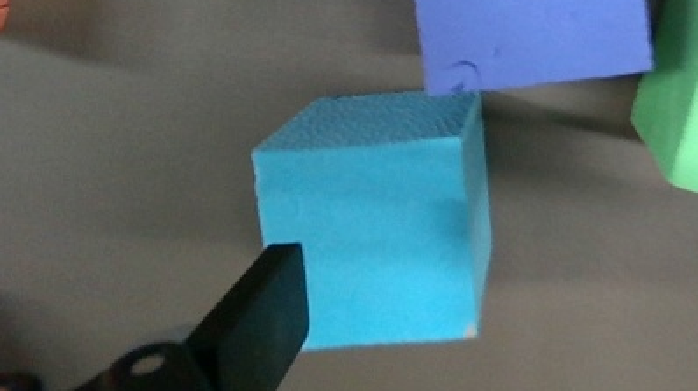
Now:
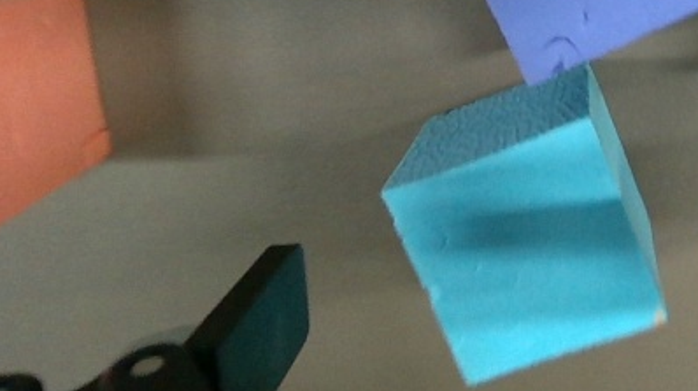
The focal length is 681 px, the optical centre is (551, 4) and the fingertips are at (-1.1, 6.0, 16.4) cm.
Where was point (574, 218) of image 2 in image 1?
[419, 224]
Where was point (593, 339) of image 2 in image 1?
[404, 336]
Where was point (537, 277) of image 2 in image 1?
[370, 269]
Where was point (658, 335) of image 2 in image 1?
[466, 350]
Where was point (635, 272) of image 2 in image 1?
[460, 289]
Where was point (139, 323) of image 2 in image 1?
out of view
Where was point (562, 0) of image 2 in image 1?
[480, 31]
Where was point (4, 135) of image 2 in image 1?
out of view
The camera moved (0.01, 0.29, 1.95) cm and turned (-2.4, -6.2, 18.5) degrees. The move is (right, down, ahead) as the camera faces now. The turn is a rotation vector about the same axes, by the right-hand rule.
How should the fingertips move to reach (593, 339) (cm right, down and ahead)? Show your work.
Match in image 1: (404, 336)
Lens distortion: small
Corrected for the turn = (404, 336) rotated by (2.4, 6.2, -18.5) degrees = (585, 316)
Shift in y = 316 - 339 = -23 px
Pixels from centre = 316 - 4 = 312 px
Depth = (focal length * move down - pixels from centre * move ahead) / shift = (681 * 0.29 - 312 * 1.95) / (-23) = (197.49 - 608.4) / (-23) = -410.91 / (-23) = 17.9 cm
Right of the camera = (x - centre x) * depth / focal length = (593 - 551) * 17.9 / 681 = 1.1 cm
Down from the camera = (y - centre y) * depth / focal length = (339 - 4) * 17.9 / 681 = 8.8 cm
From the fingertips = (right, down, depth) - fingertips = (1.1, 8.8, 17.9) - (-1.1, 6.0, 16.4) = (2.2, 2.8, 1.5) cm
Is that point where the fingertips would close? no
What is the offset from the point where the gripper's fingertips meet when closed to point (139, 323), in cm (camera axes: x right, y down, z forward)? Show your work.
Match in image 1: out of view, so can't triangulate
Depth by eye ≈ 25.2 cm
Right of the camera ≈ -15.4 cm
Down from the camera ≈ 12.0 cm
From the fingertips = (right, down, depth) - fingertips = (-15.4, 12.0, 25.2) - (-1.1, 6.0, 16.4) = (-14.3, 6.0, 8.8) cm
Is that point where the fingertips would close? no
